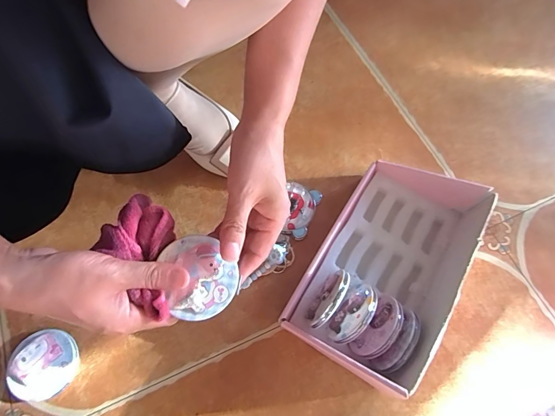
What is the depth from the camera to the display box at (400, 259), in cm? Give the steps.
Edges: (458, 178), (351, 372)
Physical span across the line of sight: about 25.4 cm
Apparent span = sqrt((458 - 351)^2 + (372 - 178)^2) = 222 px
Focal length: about 350 px
Depth = focal length * physical span / apparent span = 350 * 25.4 / 222 = 40.0 cm
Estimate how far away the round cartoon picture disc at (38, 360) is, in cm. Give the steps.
Edges: (6, 365), (79, 365)
Physical span across the line of sight: about 8.0 cm
Apparent span = 79 - 6 = 73 px
Depth = focal length * physical span / apparent span = 350 * 8.0 / 73 = 38.4 cm
